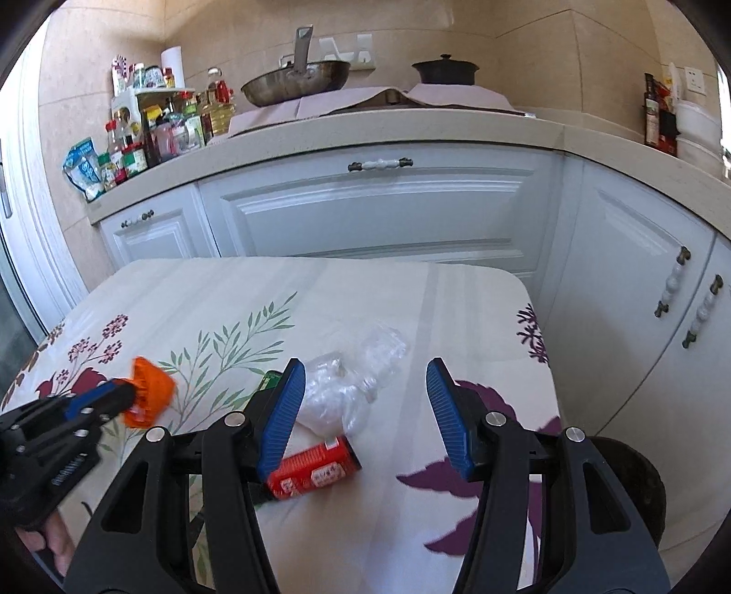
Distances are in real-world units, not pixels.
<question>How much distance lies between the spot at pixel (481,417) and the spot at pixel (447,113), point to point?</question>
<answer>50.3 cm.</answer>
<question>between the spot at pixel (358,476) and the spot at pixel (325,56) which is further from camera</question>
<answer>The spot at pixel (325,56).</answer>
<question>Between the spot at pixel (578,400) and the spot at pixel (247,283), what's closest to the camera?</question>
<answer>The spot at pixel (247,283).</answer>
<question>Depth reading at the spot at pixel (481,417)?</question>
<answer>7.6 cm.</answer>
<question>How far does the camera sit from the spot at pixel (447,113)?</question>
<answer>41.0 cm.</answer>
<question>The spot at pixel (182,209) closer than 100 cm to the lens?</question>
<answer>Yes.</answer>
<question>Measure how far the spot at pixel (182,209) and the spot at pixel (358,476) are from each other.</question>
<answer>62.0 cm.</answer>
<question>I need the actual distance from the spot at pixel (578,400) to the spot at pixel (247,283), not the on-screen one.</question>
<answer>70.8 cm.</answer>
